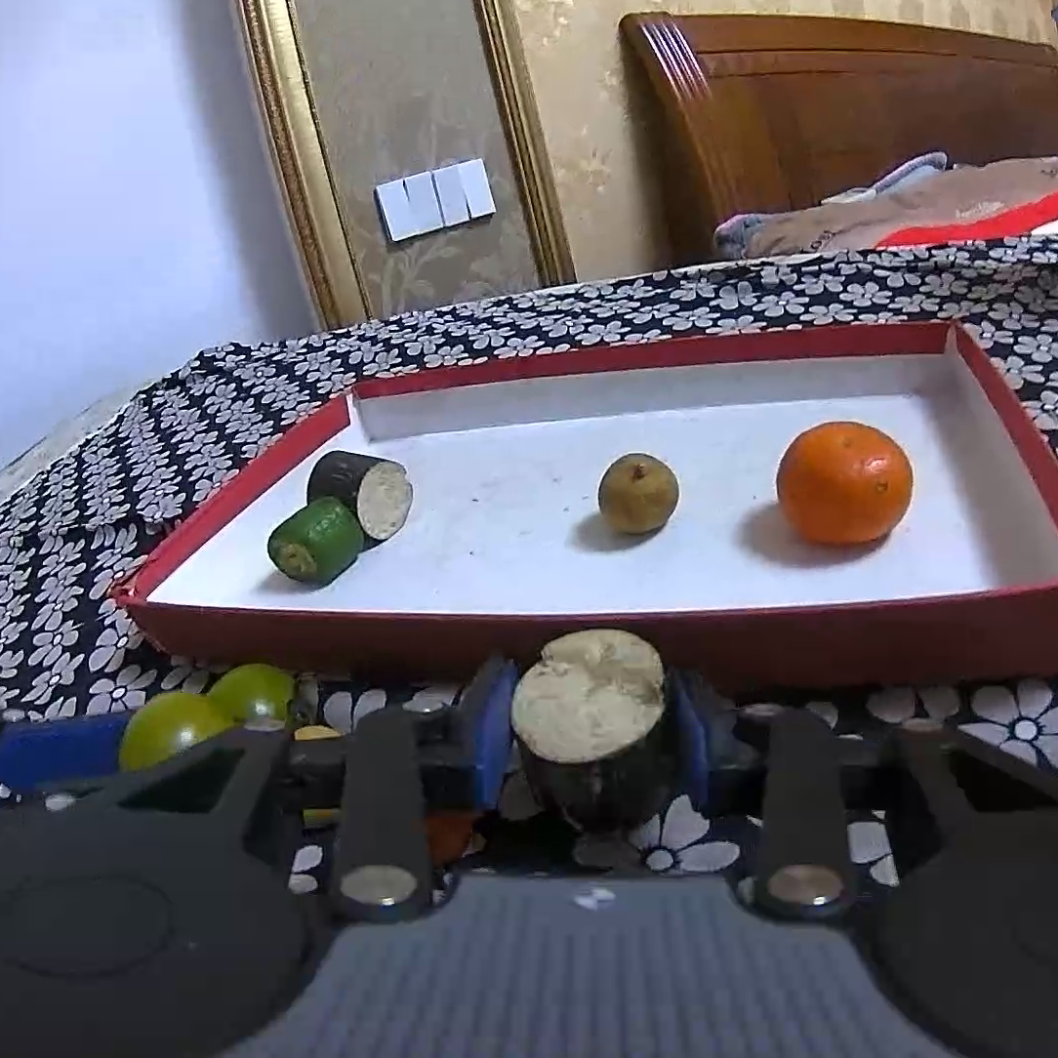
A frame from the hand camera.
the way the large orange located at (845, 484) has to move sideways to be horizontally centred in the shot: left.
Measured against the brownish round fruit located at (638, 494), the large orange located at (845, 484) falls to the right in the image.
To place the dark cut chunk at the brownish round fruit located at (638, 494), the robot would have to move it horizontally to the right in the image.
